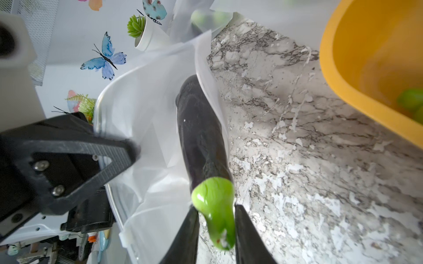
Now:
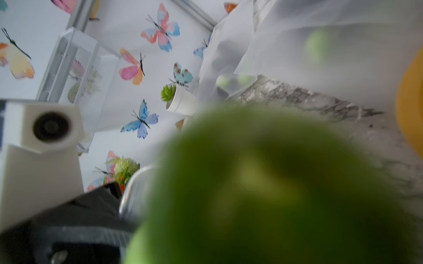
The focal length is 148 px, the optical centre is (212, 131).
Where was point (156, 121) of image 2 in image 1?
[124, 62]
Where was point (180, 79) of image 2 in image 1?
[151, 13]
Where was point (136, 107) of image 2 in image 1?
[97, 40]
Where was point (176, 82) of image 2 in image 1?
[147, 15]
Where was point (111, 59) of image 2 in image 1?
out of view
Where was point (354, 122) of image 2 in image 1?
[303, 65]
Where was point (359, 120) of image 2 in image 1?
[306, 64]
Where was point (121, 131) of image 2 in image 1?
[82, 68]
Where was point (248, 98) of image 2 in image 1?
[222, 41]
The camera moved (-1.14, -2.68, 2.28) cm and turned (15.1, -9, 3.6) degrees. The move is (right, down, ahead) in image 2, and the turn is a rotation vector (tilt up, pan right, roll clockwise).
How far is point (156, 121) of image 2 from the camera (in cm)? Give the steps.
Match in image 1: (124, 62)
Lens distortion: small, but non-square pixels can throw off triangulation
Depth ≈ 60.3 cm
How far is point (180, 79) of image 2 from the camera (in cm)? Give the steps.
Match in image 1: (151, 13)
Lens distortion: small, but non-square pixels can throw off triangulation
Depth ≈ 62.9 cm
